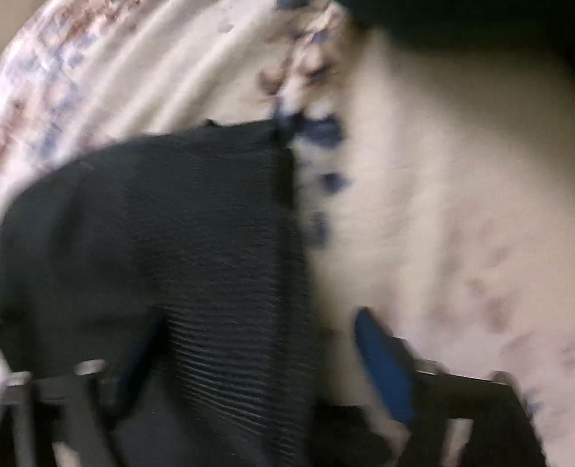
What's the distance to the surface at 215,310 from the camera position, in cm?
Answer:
About 11.1 cm.
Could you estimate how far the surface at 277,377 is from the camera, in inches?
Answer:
About 3.9 in.
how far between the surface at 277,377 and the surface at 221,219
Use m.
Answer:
About 0.073 m.
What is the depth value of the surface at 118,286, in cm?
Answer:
About 12.4 cm.
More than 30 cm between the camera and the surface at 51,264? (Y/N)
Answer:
N.
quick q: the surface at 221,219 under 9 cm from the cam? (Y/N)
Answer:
N.
